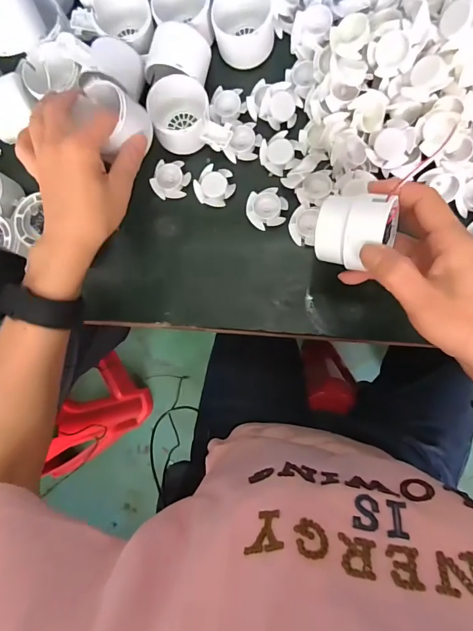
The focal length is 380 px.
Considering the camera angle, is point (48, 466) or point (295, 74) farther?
point (48, 466)

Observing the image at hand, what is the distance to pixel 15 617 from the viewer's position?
0.20m

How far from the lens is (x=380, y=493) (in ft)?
0.87

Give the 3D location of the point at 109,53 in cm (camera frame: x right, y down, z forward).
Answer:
(-12.4, -25.6, 37.3)

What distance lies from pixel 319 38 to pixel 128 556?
0.46 metres

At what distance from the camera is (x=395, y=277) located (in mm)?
238

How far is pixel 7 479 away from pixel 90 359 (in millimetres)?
449

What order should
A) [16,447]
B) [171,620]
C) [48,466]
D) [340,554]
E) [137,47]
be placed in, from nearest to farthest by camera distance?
1. [171,620]
2. [340,554]
3. [16,447]
4. [137,47]
5. [48,466]

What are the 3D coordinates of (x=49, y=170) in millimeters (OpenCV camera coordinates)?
(-146, -113, 298)

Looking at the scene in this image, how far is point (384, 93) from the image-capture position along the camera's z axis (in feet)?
1.18

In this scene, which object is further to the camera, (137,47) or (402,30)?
(137,47)

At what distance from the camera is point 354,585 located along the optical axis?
0.689 feet

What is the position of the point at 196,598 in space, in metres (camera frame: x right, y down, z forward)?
(-0.022, 0.157, 0.212)

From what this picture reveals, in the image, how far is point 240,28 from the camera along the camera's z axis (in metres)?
0.40

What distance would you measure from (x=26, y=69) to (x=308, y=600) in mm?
516

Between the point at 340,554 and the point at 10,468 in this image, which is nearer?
the point at 340,554

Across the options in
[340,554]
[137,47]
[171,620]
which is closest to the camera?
[171,620]

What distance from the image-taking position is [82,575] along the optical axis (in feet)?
0.74

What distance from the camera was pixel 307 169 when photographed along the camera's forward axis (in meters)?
0.36

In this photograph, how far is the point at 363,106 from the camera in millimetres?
353

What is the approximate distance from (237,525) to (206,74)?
410mm

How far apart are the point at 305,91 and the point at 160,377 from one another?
0.87 meters

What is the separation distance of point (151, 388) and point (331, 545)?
923mm
